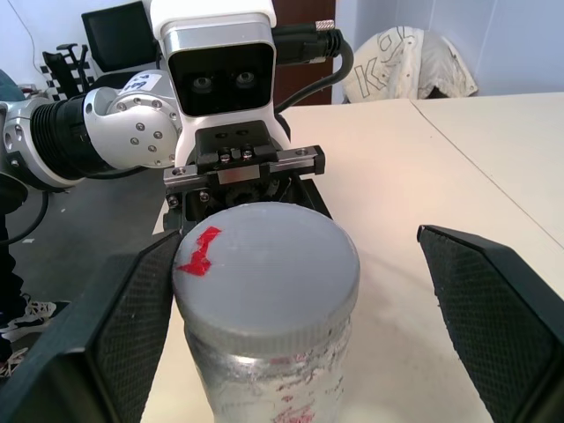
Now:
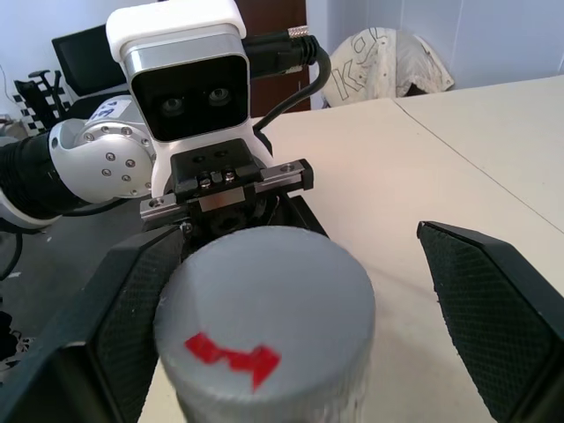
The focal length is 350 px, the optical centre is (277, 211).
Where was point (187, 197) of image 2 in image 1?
[207, 169]
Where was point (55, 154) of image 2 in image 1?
[88, 119]
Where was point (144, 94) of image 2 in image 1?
[177, 71]
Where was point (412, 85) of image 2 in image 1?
[435, 88]
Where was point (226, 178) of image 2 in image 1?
[245, 155]
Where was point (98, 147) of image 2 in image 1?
[129, 117]
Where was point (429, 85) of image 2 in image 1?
[452, 89]
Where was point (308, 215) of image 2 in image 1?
[316, 198]
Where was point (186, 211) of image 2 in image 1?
[205, 182]
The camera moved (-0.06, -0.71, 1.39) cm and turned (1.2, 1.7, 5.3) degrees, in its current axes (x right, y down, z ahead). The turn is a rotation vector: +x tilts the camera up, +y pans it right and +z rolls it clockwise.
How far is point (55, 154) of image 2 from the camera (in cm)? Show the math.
Same point in image 1: (88, 119)
Lens distortion: small
Corrected for the turn = (88, 119) rotated by (-1.2, -1.7, -5.3) degrees = (68, 144)
Shift in x = 68 - 55 = 13 px
Pixels from centre = 68 - 277 = -209 px
Depth = (focal length · move right - pixels from centre · move ahead) / shift = (350 · (-0.06) - (-209) · 1.39) / 13 = (-21 - (-290.51)) / 13 = 269.51 / 13 = 20.7 cm
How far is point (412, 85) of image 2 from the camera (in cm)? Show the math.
Same point in image 1: (435, 88)
Lens distortion: small
Corrected for the turn = (435, 88) rotated by (-1.2, -1.7, -5.3) degrees = (410, 84)
Shift in x = 410 - 412 = -2 px, too small to triangulate
Depth ≈ 107.0 cm
